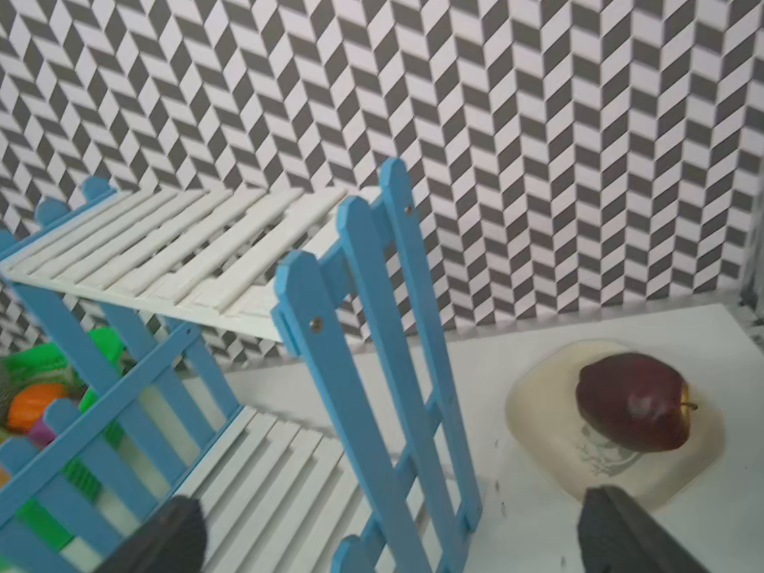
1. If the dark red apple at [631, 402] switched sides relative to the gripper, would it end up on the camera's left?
yes
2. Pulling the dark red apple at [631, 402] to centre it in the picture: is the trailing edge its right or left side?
right
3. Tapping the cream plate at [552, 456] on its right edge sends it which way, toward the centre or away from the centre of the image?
toward the centre
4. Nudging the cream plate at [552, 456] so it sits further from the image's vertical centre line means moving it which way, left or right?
right
